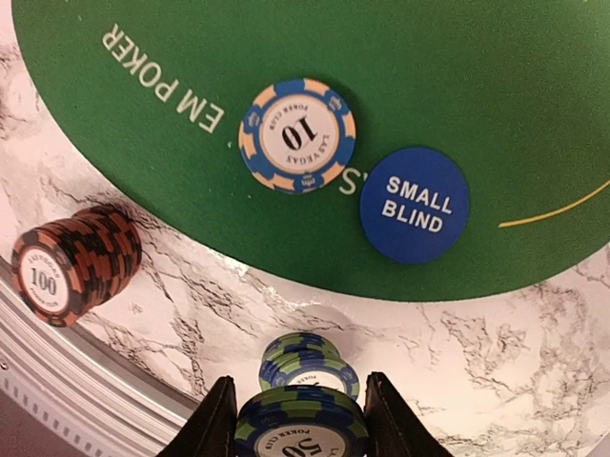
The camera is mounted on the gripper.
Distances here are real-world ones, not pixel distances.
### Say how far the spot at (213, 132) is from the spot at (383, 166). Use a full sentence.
The segment joining the spot at (213, 132) and the spot at (383, 166) has a length of 0.07 m.

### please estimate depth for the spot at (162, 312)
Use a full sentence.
The spot at (162, 312) is at a depth of 0.15 m.

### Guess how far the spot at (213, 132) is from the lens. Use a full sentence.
The spot at (213, 132) has a depth from the camera of 0.13 m.

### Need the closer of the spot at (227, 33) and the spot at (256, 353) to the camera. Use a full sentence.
Measured from the camera, the closer of the spot at (227, 33) and the spot at (256, 353) is the spot at (227, 33).

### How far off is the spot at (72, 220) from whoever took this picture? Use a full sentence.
The spot at (72, 220) has a depth from the camera of 0.11 m.

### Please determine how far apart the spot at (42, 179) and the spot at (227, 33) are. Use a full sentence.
The segment joining the spot at (42, 179) and the spot at (227, 33) has a length of 0.12 m.

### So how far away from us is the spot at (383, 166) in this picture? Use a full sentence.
The spot at (383, 166) has a depth from the camera of 0.12 m.

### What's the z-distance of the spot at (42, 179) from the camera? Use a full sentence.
From where the picture was taken, the spot at (42, 179) is about 0.13 m away.

